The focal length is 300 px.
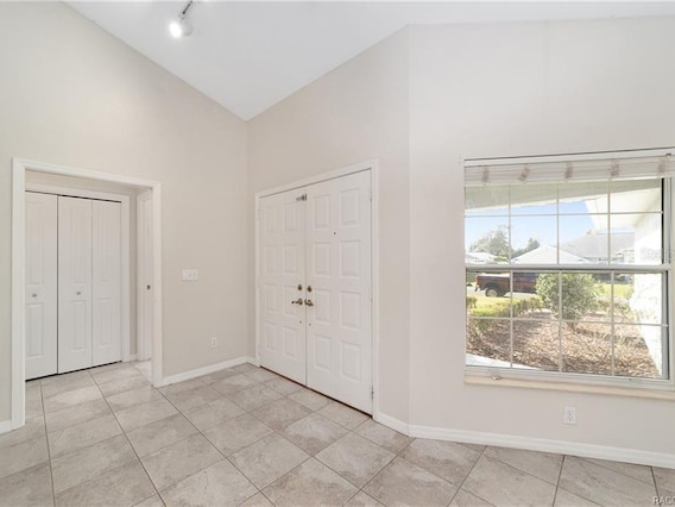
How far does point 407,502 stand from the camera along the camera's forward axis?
5.34 feet

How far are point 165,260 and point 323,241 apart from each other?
1708 millimetres

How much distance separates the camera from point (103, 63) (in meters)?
2.75

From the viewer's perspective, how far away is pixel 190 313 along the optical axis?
3.28 m

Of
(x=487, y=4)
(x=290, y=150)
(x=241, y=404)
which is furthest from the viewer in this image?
(x=290, y=150)

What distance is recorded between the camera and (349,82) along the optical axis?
8.63 feet

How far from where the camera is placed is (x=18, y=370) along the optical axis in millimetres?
2293

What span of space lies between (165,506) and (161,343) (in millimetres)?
1784

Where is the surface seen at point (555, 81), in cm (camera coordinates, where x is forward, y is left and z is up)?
(202, -145, 114)

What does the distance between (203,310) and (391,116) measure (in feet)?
9.22

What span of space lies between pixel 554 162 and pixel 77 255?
4.76 meters

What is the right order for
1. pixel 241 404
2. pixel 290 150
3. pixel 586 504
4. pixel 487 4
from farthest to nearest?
1. pixel 290 150
2. pixel 241 404
3. pixel 487 4
4. pixel 586 504

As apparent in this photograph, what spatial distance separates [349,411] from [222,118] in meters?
3.48

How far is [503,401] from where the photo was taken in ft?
6.98

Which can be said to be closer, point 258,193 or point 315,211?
point 315,211

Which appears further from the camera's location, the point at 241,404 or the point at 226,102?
the point at 226,102

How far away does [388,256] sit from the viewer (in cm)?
237

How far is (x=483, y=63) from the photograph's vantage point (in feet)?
7.00

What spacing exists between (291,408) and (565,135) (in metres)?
2.95

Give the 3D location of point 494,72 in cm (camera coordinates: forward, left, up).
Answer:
(211, -110, 127)

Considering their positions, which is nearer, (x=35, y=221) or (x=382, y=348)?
(x=382, y=348)

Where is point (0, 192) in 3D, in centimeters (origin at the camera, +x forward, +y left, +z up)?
(223, 260, 47)

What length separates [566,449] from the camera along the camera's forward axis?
203 centimetres
